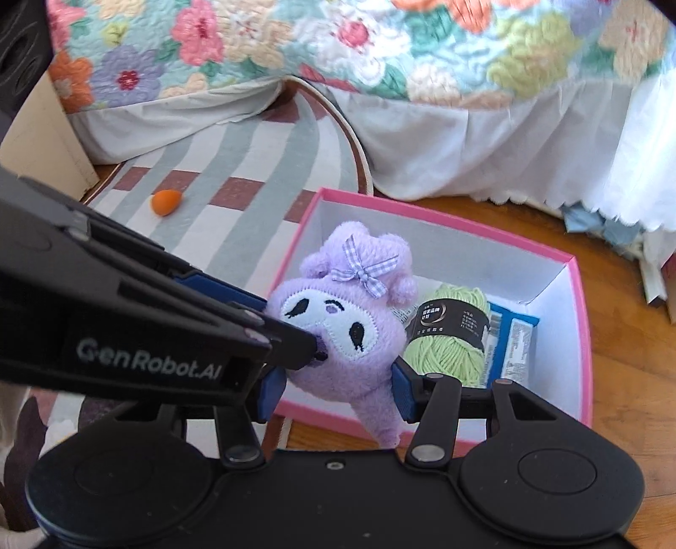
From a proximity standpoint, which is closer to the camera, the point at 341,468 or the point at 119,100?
the point at 341,468

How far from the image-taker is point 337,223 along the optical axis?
1.090ft

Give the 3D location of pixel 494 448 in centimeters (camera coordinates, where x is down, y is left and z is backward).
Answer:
(3.2, -3.2, -5.2)

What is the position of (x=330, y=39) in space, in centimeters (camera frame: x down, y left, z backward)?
(-31.9, 0.6, -30.2)

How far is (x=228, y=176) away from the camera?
480 mm

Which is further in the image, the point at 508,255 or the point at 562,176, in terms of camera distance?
the point at 562,176

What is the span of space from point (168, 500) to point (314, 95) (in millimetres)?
486

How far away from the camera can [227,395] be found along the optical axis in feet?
0.226

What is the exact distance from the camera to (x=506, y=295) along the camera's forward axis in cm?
35.2

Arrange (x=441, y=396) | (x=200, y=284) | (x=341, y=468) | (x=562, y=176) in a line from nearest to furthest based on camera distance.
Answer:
1. (x=341, y=468)
2. (x=441, y=396)
3. (x=200, y=284)
4. (x=562, y=176)

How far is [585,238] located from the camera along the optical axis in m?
0.420

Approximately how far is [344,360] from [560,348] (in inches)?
10.36

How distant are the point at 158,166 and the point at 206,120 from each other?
131mm

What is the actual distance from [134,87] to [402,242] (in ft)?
2.035

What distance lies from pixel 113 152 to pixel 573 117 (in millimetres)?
832

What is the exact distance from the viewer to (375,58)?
0.306m

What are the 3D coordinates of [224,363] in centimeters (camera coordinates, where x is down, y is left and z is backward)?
(1.5, 2.4, -6.4)

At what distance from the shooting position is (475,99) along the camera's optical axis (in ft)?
0.923

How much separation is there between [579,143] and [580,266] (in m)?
0.197

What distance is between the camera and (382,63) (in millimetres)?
307

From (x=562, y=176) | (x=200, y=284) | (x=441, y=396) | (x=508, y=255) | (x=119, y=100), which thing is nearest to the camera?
(x=441, y=396)

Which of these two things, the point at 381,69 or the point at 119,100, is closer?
the point at 381,69

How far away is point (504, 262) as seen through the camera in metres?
0.308
